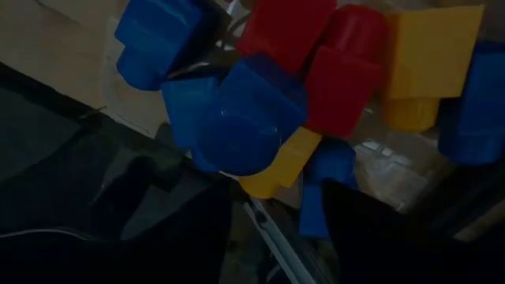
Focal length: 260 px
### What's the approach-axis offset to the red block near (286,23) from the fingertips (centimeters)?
3 centimeters.

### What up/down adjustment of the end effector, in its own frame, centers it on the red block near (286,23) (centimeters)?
7 centimeters up.

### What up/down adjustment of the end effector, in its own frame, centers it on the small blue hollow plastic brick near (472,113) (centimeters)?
3 centimeters up.

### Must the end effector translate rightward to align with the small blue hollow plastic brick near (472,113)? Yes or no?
Yes.

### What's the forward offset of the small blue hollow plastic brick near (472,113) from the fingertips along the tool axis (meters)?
0.02 meters.

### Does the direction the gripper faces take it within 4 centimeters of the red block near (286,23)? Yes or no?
No.

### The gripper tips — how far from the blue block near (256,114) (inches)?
2 inches.

